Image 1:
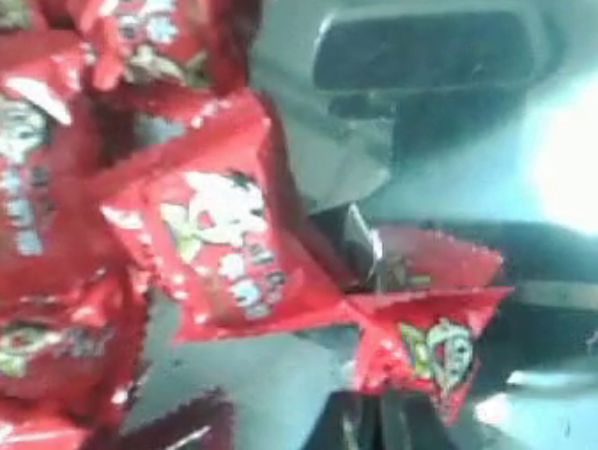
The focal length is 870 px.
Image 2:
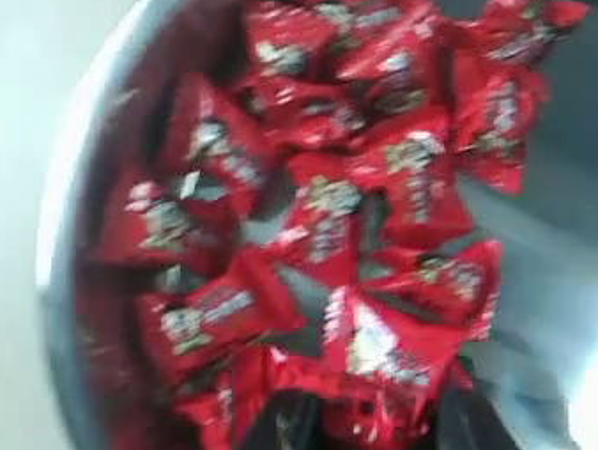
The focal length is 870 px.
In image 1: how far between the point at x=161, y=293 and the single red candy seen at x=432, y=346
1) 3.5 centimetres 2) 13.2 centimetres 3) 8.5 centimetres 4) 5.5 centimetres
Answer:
4
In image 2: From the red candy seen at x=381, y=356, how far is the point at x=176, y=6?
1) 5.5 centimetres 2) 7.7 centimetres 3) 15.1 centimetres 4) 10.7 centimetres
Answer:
4
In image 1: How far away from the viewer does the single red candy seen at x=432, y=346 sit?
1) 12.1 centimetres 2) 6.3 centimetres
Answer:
1
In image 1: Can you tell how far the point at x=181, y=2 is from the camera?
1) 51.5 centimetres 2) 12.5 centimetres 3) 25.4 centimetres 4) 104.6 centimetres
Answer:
2
